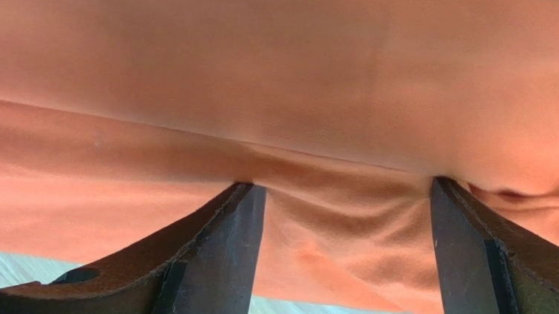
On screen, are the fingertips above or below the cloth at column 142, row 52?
Below
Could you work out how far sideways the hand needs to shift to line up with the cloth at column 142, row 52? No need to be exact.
Left by 0.05 metres
